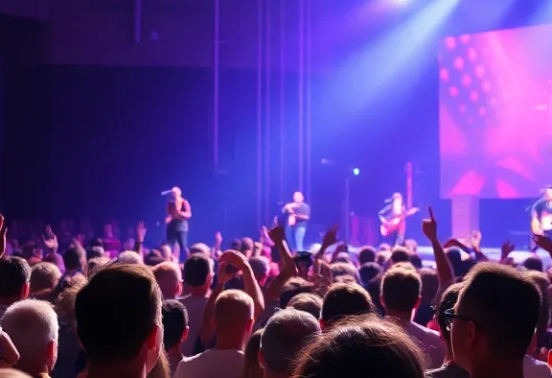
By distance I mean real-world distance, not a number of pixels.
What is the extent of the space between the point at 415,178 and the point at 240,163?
3.91 meters

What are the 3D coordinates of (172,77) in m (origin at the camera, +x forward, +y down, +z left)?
(16.49, -2.08, 1.91)

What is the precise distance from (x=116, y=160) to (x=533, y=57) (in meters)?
7.93

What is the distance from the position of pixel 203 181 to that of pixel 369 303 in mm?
13335

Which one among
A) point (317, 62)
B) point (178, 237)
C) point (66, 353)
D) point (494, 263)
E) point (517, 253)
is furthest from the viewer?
point (317, 62)

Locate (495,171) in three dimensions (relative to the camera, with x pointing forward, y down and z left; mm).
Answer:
(16511, -335, -4139)

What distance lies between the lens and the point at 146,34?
16.2m

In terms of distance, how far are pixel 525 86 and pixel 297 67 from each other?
4.39m

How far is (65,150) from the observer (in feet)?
53.3

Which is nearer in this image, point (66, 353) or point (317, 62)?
point (66, 353)

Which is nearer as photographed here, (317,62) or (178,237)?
(178,237)

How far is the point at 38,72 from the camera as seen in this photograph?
16.4 metres

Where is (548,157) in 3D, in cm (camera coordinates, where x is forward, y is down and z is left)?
(1581, -56, -493)

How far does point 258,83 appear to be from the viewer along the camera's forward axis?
1649 centimetres

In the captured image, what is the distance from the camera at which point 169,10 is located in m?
16.4

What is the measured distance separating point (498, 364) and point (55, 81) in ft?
48.3

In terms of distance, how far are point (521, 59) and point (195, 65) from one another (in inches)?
239

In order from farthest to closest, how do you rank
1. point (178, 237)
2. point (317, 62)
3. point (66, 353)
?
1. point (317, 62)
2. point (178, 237)
3. point (66, 353)

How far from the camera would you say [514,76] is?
16.3m

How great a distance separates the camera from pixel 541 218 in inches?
593

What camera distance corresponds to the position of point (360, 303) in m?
3.47

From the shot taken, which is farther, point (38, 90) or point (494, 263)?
point (38, 90)

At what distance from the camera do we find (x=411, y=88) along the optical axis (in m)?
18.8
